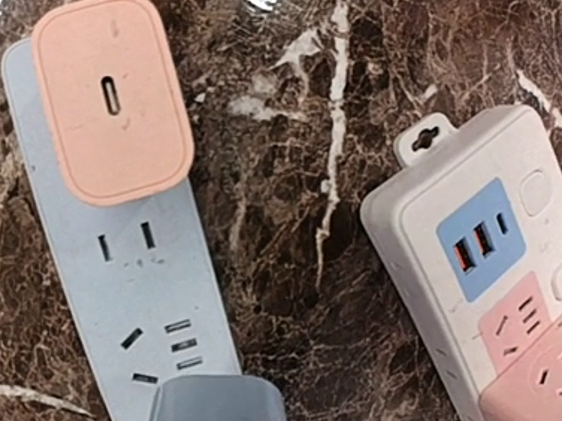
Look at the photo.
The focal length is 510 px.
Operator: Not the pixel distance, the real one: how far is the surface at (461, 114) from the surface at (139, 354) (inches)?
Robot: Roughly 6.1 inches.
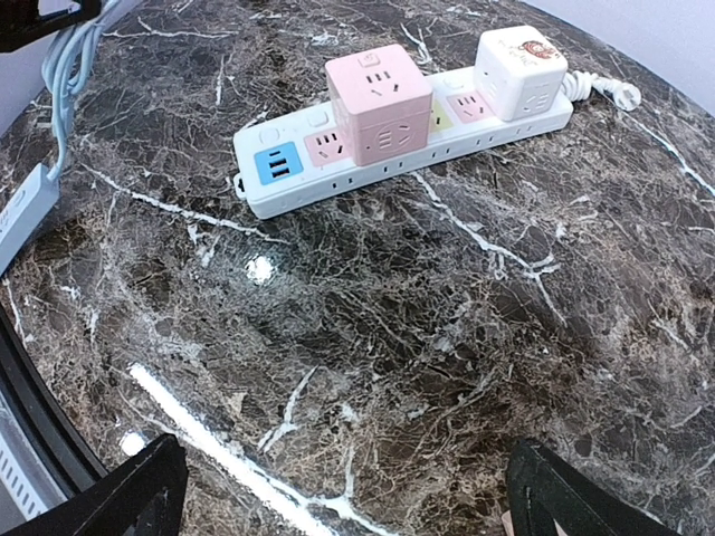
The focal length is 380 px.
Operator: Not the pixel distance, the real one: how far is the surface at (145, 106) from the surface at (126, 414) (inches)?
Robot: Roughly 12.9 inches.
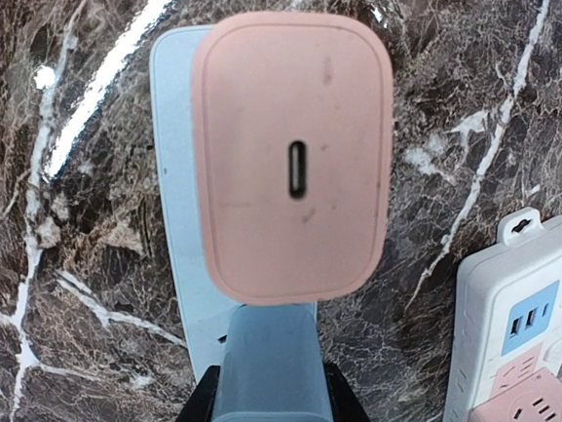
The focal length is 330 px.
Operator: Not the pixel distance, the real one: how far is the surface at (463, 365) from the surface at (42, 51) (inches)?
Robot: Roughly 9.2 inches.
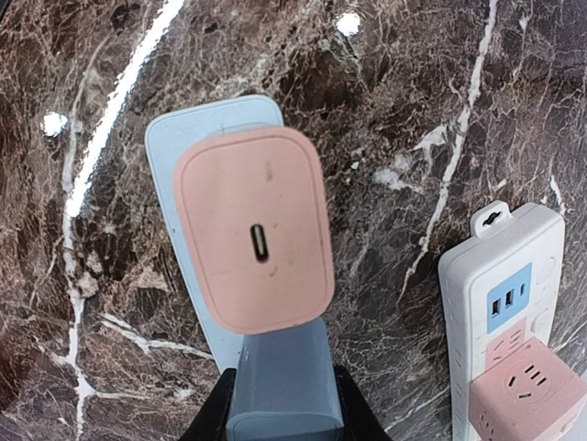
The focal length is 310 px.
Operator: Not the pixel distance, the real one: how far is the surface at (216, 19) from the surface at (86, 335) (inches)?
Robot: Roughly 6.5 inches.
